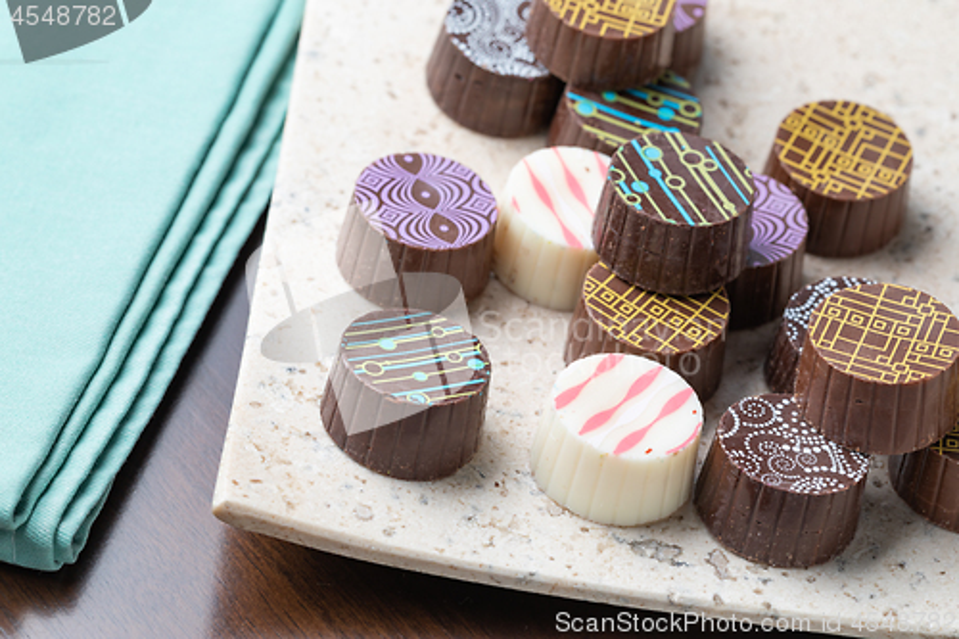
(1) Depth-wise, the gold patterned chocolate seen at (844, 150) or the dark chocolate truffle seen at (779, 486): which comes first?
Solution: the dark chocolate truffle
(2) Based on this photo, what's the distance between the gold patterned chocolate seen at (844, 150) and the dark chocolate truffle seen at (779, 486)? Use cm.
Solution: roughly 9.2 cm
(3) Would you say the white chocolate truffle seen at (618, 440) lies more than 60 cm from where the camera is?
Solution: no
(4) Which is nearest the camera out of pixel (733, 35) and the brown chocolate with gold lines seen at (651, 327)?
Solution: the brown chocolate with gold lines seen at (651, 327)
